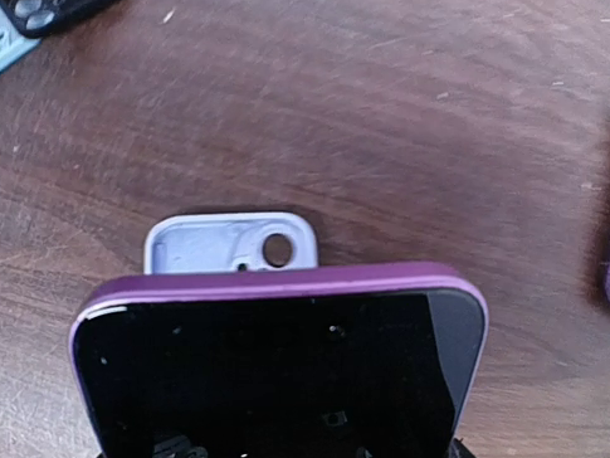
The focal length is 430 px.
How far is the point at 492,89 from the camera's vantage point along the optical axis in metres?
0.224

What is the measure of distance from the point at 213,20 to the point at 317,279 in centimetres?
20.2

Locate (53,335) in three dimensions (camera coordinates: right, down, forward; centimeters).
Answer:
(-12.4, 5.2, 18.1)

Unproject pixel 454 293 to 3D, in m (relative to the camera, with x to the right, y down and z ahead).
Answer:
(0.025, 0.010, 0.066)

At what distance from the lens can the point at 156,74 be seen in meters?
0.207

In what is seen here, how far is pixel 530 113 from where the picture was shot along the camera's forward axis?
22.5 cm

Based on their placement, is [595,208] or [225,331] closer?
[225,331]

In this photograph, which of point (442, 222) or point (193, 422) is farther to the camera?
point (442, 222)

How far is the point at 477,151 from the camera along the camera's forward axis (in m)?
0.217

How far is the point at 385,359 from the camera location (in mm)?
69

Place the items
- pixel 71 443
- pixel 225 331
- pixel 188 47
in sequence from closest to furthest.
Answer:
pixel 225 331 → pixel 71 443 → pixel 188 47

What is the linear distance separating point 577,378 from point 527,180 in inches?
4.64

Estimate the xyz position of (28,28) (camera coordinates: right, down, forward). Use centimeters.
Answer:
(-15.1, -11.3, 18.4)

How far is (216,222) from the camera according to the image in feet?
0.631

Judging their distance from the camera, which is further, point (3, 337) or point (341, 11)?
point (341, 11)

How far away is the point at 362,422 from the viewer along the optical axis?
74 mm

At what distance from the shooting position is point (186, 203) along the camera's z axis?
19.8cm

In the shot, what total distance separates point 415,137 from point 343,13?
0.275 feet

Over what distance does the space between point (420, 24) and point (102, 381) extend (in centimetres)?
24.3

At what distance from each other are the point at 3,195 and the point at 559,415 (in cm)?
33.2

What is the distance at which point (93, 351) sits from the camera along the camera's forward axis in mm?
60

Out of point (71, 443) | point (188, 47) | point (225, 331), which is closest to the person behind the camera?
point (225, 331)

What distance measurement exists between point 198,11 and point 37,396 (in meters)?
0.226
